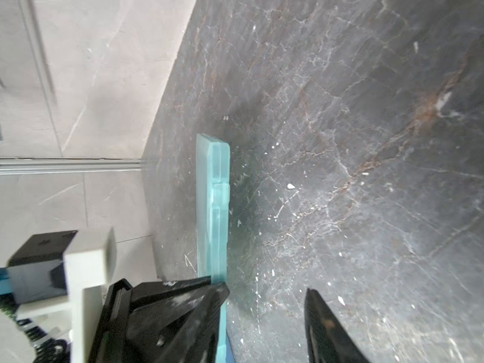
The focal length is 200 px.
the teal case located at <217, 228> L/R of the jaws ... Left.
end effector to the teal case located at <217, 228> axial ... 8cm.
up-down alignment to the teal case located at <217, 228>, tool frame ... 3cm down.
